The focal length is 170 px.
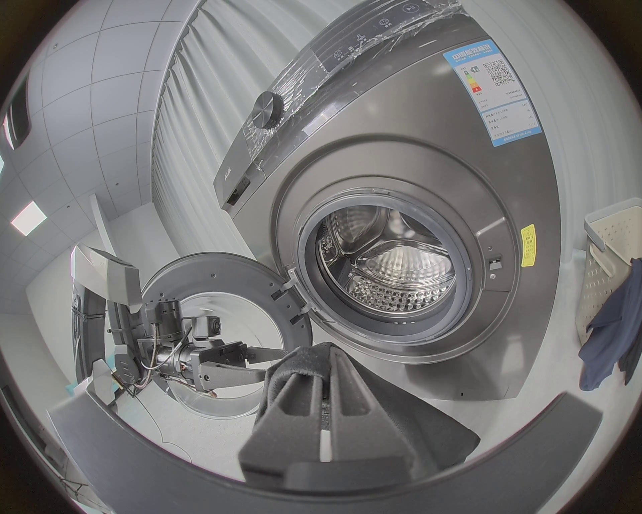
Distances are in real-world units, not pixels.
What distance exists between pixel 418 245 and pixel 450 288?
247 millimetres

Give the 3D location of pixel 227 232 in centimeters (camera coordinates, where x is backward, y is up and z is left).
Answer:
(-148.3, 22.5, 87.1)

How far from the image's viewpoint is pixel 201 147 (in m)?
1.107

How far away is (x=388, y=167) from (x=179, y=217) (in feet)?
9.838

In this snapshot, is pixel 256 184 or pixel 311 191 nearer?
pixel 311 191

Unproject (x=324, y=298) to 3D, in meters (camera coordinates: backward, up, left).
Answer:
(-0.407, -0.099, -0.006)

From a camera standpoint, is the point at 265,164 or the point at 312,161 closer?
the point at 312,161

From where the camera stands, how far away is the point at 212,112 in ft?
2.866

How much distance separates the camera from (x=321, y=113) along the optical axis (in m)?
0.184

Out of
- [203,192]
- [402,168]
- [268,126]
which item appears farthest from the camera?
[203,192]

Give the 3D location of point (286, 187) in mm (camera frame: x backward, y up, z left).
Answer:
(-289, 122, 62)

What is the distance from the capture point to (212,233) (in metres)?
1.667

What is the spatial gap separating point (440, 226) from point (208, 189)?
174.0cm

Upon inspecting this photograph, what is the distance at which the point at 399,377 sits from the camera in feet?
1.289

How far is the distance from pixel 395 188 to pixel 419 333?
10.59 inches

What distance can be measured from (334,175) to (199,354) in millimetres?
286

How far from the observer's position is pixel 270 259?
42.3 cm

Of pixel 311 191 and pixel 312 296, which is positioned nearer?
pixel 311 191

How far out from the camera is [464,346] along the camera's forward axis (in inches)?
9.46

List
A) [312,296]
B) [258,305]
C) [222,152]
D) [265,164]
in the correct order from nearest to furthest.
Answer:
[265,164] < [258,305] < [312,296] < [222,152]

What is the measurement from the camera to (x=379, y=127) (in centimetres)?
16.5

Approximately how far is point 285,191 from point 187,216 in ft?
7.715

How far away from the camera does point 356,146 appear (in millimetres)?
195
